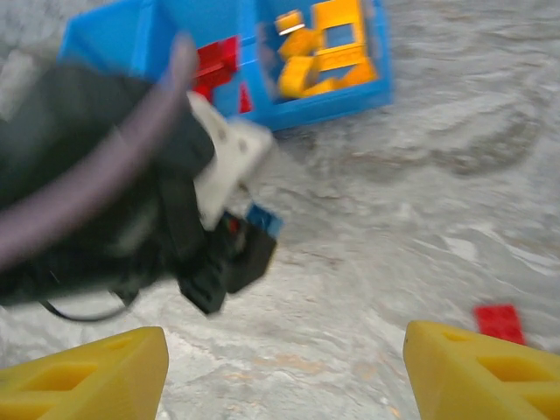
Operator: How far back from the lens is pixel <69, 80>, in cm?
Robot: Depth: 11.4 cm.
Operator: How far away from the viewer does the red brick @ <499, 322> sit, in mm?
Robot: It's roughly 304 mm from the lens.
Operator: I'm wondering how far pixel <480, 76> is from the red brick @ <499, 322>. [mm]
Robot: The distance is about 291 mm.
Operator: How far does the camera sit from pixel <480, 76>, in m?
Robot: I'd estimate 0.414 m.
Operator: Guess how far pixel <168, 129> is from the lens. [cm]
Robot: Depth: 14.0 cm.
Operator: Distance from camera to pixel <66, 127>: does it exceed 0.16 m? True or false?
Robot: false
